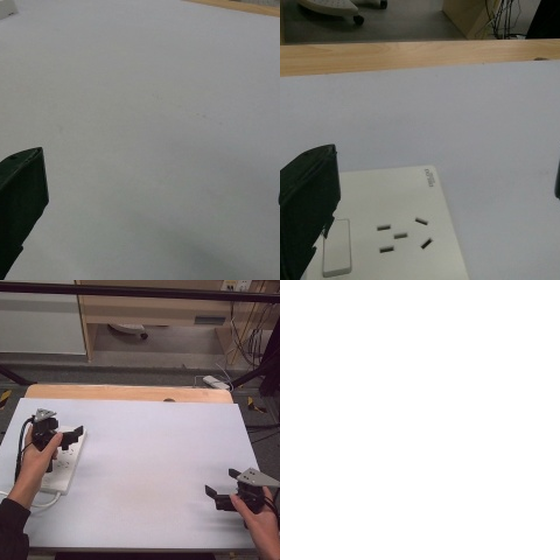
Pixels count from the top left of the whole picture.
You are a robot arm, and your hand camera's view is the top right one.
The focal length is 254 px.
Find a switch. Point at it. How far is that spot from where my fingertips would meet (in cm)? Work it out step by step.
Where the fingertips would meet: pixel (442, 157), depth: about 11.4 cm
Switch: pixel (336, 246), depth: about 13.9 cm
Forward = object depth - fingertip depth = 13.9 - 11.4 = 2.5 cm
Right of the fingertips: about -5.6 cm
Down from the fingertips: about 5.1 cm
Total distance = sqrt(forward^2 + right^2 + down^2) = sqrt(2.5^2 + (-5.6)^2 + 5.1^2) = 8.0 cm
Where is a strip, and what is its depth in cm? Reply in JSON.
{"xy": [401, 228], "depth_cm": 15.2}
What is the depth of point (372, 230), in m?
0.15
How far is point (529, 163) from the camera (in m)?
0.24
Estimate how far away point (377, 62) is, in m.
0.34
